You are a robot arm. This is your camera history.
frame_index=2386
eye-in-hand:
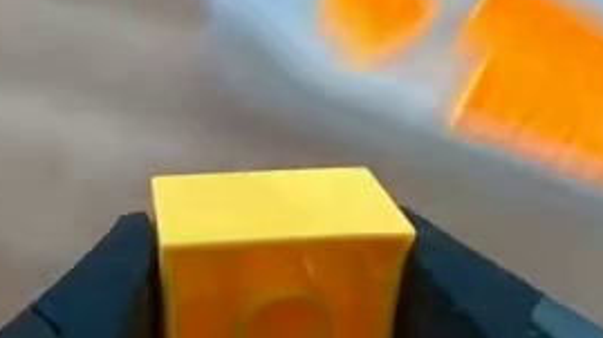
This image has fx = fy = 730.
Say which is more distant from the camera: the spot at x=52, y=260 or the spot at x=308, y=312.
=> the spot at x=52, y=260
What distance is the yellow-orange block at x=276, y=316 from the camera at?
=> 8.9 centimeters
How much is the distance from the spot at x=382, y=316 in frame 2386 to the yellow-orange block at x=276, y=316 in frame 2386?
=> 1.3 centimeters
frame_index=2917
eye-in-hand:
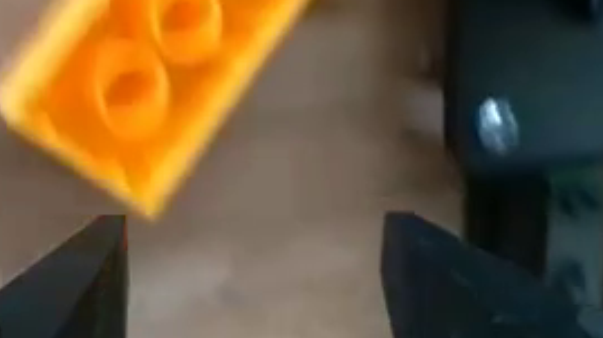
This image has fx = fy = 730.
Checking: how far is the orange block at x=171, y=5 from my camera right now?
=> 12.5 centimeters
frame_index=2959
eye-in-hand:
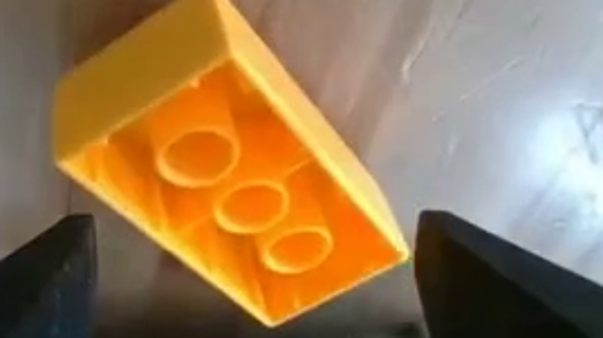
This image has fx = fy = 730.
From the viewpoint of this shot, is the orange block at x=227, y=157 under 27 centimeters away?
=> yes
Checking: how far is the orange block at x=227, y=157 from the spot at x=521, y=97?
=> 7.2 centimeters
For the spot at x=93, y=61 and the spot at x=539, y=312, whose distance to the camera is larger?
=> the spot at x=93, y=61
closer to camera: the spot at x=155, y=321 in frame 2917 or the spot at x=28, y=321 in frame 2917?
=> the spot at x=28, y=321 in frame 2917
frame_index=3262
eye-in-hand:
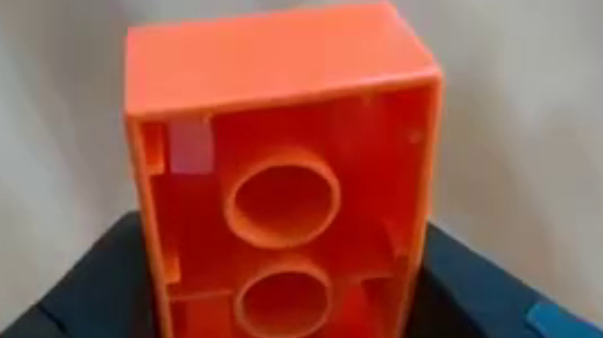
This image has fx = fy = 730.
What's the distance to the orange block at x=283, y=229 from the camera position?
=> 8.2 centimeters
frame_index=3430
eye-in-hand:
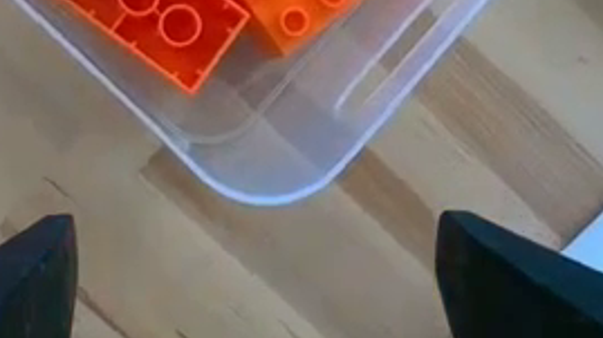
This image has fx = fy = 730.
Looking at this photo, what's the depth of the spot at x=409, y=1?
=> 28.0 centimeters
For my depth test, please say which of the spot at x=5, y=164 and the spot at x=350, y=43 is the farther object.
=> the spot at x=350, y=43
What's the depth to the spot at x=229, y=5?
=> 23.0 centimeters
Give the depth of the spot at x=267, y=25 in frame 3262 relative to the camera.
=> 8.8 centimeters
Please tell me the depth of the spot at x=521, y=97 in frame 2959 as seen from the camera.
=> 15.6 centimeters
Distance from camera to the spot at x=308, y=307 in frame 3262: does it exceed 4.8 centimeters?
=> yes
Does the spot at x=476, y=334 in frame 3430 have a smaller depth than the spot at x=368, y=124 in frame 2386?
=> yes
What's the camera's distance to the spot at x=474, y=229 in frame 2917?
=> 19.6 centimeters
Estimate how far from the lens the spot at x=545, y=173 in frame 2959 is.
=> 17.6 centimeters
